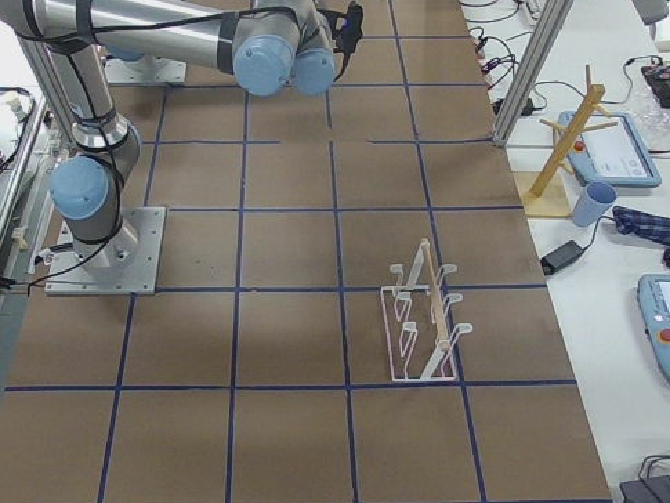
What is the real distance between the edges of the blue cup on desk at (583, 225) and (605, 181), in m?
0.121
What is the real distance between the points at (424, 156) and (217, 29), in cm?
85.3
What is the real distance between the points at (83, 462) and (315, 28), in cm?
87.3
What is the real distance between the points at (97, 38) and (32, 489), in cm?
78.8
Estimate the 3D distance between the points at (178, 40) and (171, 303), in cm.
59.2
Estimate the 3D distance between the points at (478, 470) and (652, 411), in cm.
45.5
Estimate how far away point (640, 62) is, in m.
1.702
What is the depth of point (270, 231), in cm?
126.4
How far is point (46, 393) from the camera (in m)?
1.056
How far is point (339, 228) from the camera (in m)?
1.265
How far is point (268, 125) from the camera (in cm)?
145.3
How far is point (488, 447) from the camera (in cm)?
99.5
